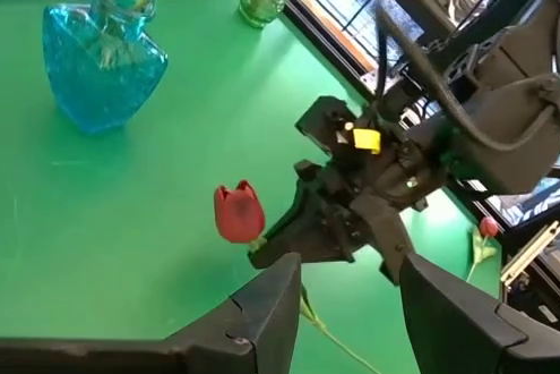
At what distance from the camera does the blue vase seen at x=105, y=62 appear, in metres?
0.280 m, roughly.
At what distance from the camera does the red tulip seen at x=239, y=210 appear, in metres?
0.275 m, roughly.
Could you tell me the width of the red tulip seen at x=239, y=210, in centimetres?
My estimate is 3.5 cm.
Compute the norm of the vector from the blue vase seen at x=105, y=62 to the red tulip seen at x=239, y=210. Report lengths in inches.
I get 6.1 in.
